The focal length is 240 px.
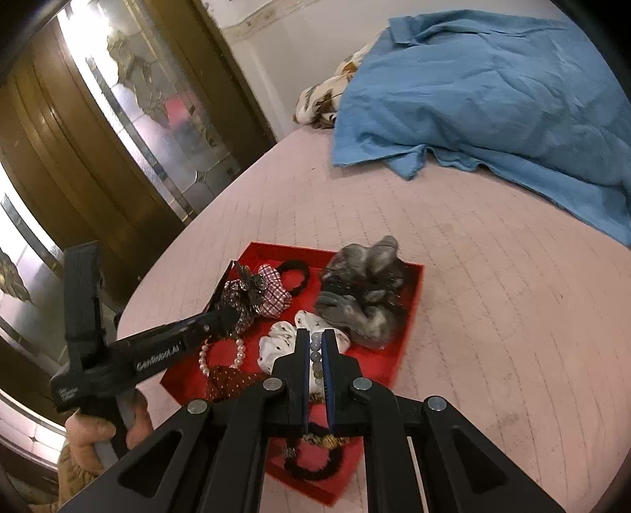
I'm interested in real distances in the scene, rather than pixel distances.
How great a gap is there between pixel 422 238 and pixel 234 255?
292 mm

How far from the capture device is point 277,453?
6.94 inches

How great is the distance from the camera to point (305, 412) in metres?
0.07

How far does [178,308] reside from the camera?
35.8 cm

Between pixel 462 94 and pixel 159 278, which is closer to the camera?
pixel 462 94

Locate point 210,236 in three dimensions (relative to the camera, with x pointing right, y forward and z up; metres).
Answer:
(-0.210, 0.468, 0.075)

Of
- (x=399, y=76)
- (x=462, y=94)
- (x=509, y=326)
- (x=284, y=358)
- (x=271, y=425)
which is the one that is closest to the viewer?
(x=271, y=425)

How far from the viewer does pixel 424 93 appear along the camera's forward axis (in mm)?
319

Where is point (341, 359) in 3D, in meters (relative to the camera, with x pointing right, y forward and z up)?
(0.013, 0.097, -0.037)

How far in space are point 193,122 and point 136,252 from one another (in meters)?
0.55

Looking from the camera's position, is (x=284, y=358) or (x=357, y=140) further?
(x=357, y=140)

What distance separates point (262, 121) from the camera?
932 millimetres

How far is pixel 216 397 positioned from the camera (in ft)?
0.66

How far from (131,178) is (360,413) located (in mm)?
934

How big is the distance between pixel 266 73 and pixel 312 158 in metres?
0.72

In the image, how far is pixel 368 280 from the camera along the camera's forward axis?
220 millimetres

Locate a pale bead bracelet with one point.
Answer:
[316,355]

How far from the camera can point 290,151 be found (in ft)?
1.94
